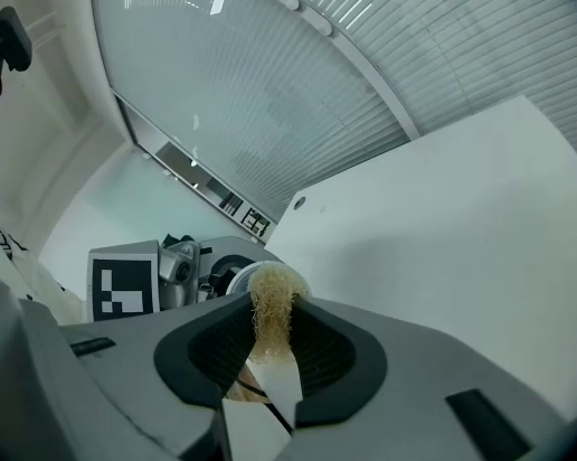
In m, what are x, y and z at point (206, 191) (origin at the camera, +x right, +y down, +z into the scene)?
(-1.070, -0.486, 1.997)

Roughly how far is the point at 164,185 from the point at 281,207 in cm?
148.9

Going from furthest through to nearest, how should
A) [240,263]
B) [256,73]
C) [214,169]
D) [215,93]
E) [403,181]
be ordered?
[214,169] > [215,93] > [256,73] > [403,181] > [240,263]

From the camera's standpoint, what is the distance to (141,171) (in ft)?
4.67

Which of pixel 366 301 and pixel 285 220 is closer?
pixel 366 301

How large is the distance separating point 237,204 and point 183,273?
2277 millimetres

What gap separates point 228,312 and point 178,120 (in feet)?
3.49

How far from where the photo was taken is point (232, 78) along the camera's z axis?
40.1 cm

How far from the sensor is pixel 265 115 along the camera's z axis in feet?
1.63

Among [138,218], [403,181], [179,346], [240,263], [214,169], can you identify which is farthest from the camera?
[138,218]

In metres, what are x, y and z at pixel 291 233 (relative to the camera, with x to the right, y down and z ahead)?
(0.009, 0.009, 0.539)

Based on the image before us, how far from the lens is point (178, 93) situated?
0.52 m

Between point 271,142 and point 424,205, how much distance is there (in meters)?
0.56

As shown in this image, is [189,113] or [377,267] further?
[189,113]

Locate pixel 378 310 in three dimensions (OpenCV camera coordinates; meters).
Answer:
(0.124, 0.112, 0.213)

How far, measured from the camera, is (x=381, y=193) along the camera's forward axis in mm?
326

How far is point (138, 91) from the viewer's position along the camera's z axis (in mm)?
574

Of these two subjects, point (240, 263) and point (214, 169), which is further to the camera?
point (214, 169)

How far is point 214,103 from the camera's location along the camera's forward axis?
520 millimetres

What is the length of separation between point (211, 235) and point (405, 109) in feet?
6.43

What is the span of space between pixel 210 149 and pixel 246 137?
0.33 metres

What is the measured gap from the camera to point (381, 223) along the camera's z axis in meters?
0.29

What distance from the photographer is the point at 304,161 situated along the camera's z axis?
2.034ft
